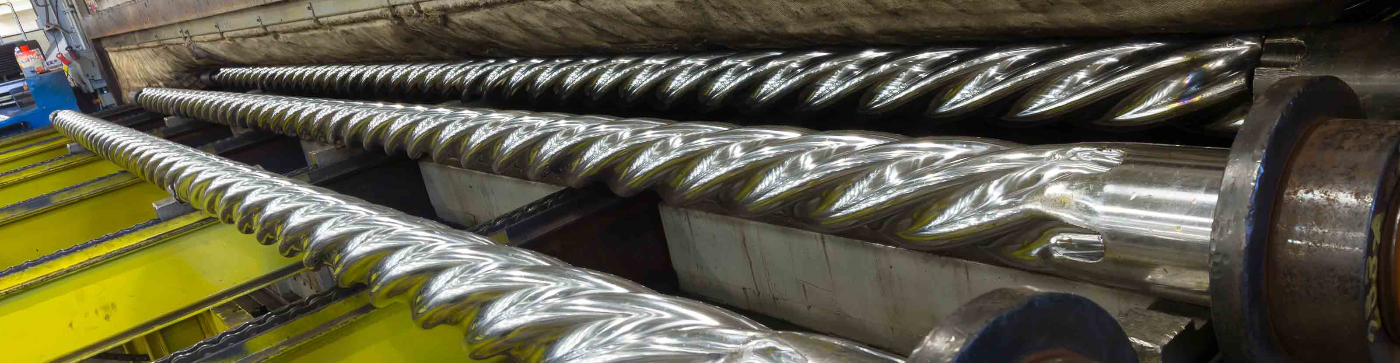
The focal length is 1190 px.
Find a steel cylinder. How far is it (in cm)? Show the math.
Pixel: (818, 181)
Endpoints: (146, 97), (1204, 223)
Size in the image = sqrt((1204 - 146)^2 + (223 - 97)^2) = 1065 px
Actual size ≈ 220.0 cm
Depth = focal length * actual size / size in the image = 1190 * 220.0 / 1065 = 245.8 cm
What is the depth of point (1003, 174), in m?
2.227
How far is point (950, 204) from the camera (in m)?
2.279
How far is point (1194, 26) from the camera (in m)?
2.689
